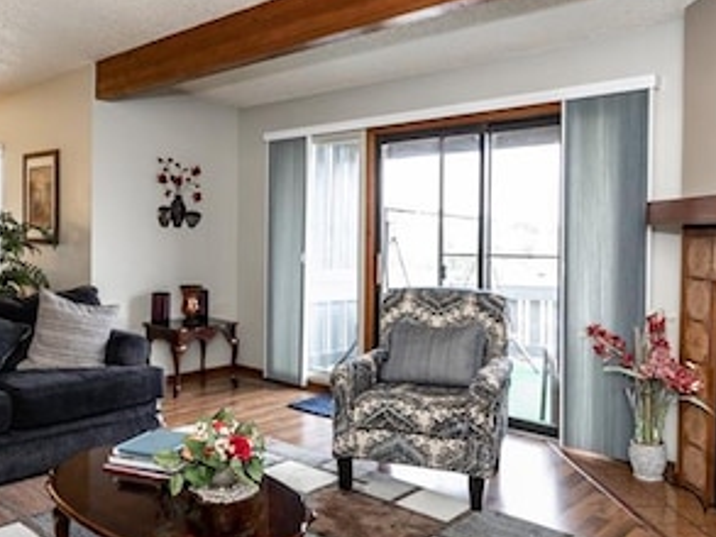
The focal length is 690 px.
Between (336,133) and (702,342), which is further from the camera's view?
(336,133)

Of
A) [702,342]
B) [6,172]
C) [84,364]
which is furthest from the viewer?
[6,172]

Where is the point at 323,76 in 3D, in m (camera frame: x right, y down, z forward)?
(-0.25, -1.35, 5.08)

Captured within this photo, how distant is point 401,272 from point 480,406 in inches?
85.1

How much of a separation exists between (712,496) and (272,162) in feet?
13.7

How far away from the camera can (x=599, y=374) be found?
157 inches

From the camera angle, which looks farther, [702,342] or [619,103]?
[619,103]

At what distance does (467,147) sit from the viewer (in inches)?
190

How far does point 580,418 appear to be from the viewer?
13.3ft

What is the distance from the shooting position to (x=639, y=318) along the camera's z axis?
385 centimetres

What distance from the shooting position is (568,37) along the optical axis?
413 cm

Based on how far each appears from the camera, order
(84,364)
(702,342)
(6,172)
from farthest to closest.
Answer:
(6,172) > (84,364) > (702,342)

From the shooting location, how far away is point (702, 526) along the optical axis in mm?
2948

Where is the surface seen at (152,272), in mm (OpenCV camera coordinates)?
(-1667, 52, 5580)

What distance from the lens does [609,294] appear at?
3.99 metres

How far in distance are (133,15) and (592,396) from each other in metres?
3.49

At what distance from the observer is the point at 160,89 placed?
4.74 m

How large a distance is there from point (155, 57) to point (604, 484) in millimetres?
3772

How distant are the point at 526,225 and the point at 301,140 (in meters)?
2.08

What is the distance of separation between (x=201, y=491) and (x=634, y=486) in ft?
7.79

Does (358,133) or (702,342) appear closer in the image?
(702,342)

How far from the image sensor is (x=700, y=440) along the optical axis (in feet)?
10.9

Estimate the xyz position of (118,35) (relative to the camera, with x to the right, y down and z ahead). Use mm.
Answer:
(-1518, -1455, 4492)
